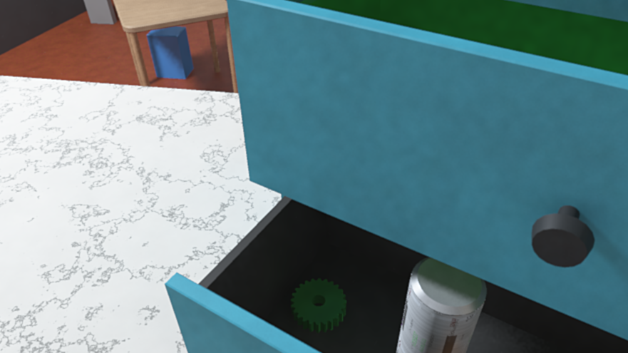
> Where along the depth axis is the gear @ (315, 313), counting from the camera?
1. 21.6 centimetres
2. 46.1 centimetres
2
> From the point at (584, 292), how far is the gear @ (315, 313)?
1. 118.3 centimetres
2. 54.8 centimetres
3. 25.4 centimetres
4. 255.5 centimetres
3
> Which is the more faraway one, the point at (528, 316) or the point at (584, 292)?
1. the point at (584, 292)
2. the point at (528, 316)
2
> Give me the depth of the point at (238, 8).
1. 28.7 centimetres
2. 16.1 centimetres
1
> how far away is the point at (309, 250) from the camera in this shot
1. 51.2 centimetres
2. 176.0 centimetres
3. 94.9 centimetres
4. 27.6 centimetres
1
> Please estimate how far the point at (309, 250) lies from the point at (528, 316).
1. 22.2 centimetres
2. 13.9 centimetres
1
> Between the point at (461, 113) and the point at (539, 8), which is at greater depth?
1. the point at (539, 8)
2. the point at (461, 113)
1
